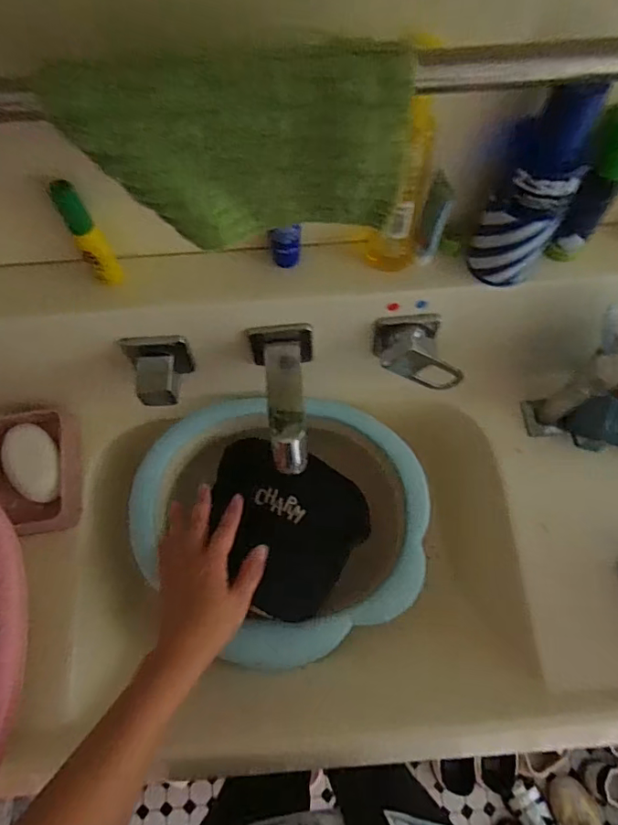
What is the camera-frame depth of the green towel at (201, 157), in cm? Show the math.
Opposite edges: (41, 108), (414, 78)
True size across the line of sight ≈ 20.0 cm
Apparent size = sqrt((414 - 41)^2 + (108 - 78)^2) = 374 px
Focal length ≈ 520 px
Distance = focal length * true size / apparent size = 520 * 20.0 / 374 = 27.8 cm
